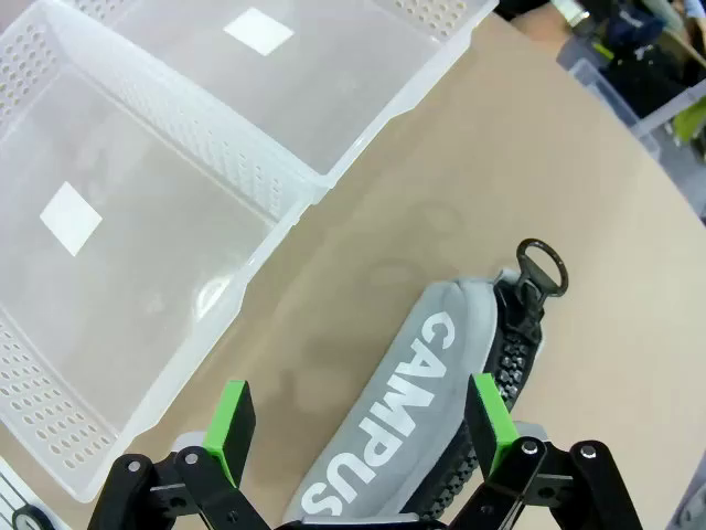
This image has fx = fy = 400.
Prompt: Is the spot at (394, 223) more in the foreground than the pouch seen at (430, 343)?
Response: No.

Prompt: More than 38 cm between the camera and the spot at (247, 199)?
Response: No.

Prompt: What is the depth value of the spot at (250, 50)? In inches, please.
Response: Looks like 11.0 in.

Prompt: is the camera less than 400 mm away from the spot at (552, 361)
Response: Yes.

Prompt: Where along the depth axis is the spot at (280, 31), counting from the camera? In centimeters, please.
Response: I'd estimate 28.5 cm.

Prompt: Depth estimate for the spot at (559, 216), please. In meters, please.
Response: Roughly 0.302 m.

